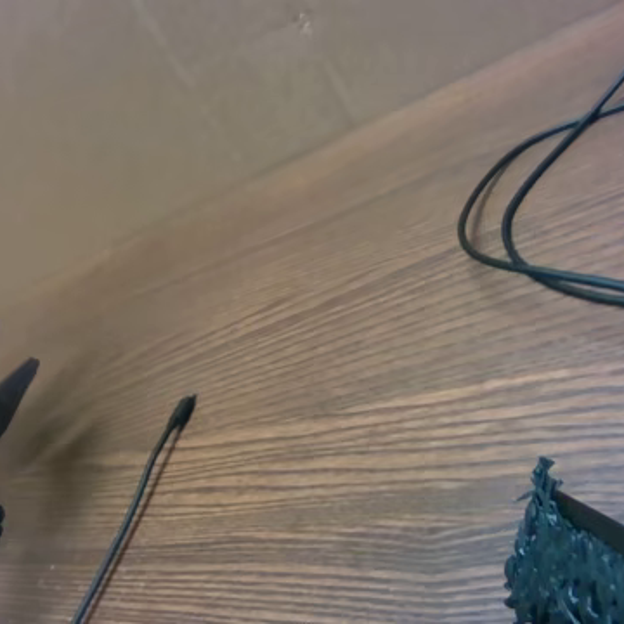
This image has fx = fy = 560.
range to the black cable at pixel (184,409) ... 39.2 cm
